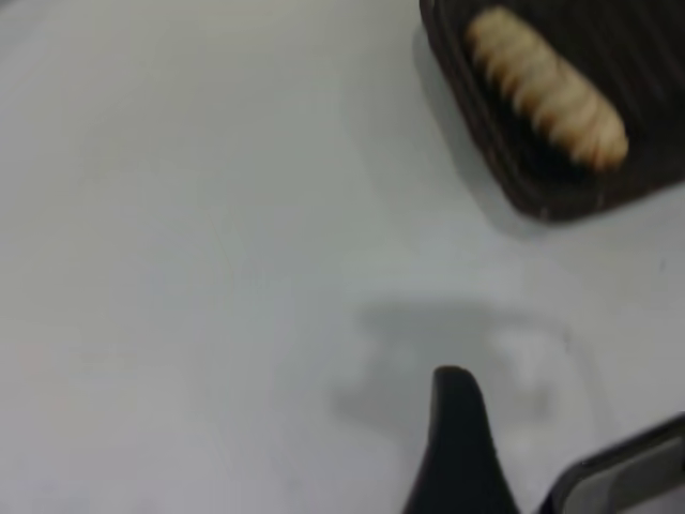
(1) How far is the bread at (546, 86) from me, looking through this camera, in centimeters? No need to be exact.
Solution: 43 cm
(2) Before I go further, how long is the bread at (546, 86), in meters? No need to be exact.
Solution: 0.14 m
